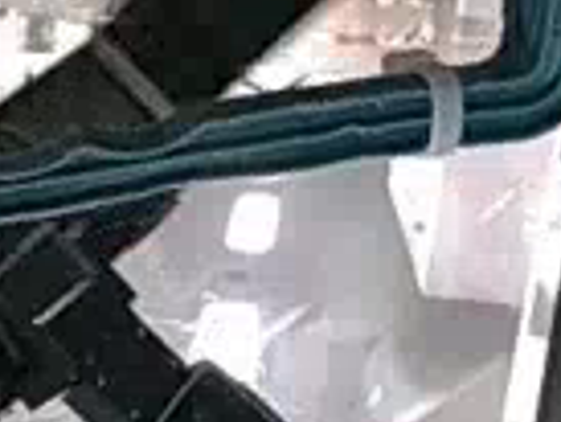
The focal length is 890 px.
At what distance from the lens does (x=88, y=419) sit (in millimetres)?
300

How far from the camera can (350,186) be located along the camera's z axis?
59.5cm

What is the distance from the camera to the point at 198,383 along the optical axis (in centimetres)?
31.1

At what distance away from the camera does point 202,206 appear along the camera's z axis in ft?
2.018

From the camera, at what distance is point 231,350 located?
63.4 centimetres

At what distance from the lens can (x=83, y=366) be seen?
296 mm
